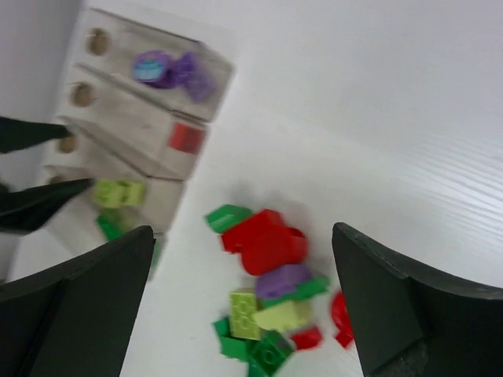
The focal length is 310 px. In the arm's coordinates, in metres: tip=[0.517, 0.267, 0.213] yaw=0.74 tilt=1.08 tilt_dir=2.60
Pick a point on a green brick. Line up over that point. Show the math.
Green brick: pixel (229, 215)
Spot straight below the gripper: (334, 229)
Error right in the image ≈ -0.094 m
Error up in the image ≈ 0.016 m
Image right, in the arm's axes = (cos(yaw), sin(yaw)) = (cos(0.74), sin(0.74)) = (0.738, 0.674)
Image up, in the arm's axes = (-sin(yaw), cos(yaw)) = (-0.674, 0.738)
Move = error right × image right + error up × image up = -0.094 × (0.738, 0.674) + 0.016 × (-0.674, 0.738) = (-0.080, -0.052) m
Goal = tip + move = (0.517, 0.267) + (-0.080, -0.052) = (0.437, 0.215) m
Distance to move = √((-0.080)² + (-0.052)²) = 0.095 m
Lined up to begin with (within 0.02 m)? 0.095 ≥ 0.02, so no
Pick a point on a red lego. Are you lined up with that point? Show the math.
Red lego: pixel (308, 339)
Spot straight below the gripper: (334, 229)
Error right in the image ≈ -0.029 m
Error up in the image ≈ -0.106 m
Image right, in the arm's axes = (cos(yaw), sin(yaw)) = (cos(0.74), sin(0.74)) = (0.738, 0.674)
Image up, in the arm's axes = (-sin(yaw), cos(yaw)) = (-0.674, 0.738)
Move = error right × image right + error up × image up = -0.029 × (0.738, 0.674) + (-0.106) × (-0.674, 0.738) = (0.050, -0.098) m
Goal = tip + move = (0.517, 0.267) + (0.050, -0.098) = (0.567, 0.169) m
Distance to move = √(0.050² + (-0.098)²) = 0.110 m
Lined up (within 0.02 m)? 0.110 ≥ 0.02, so no
